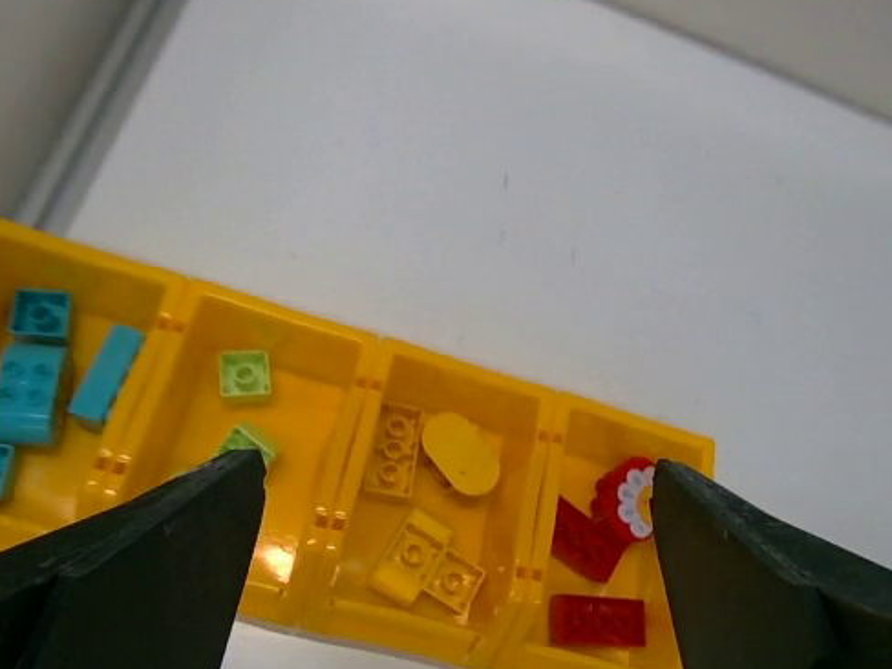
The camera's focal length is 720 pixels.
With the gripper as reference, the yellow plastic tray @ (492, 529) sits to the right.
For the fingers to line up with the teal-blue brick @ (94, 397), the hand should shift 230 mm left.
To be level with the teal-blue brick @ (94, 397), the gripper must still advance 186 mm.
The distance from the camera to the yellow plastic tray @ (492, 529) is 485 mm.
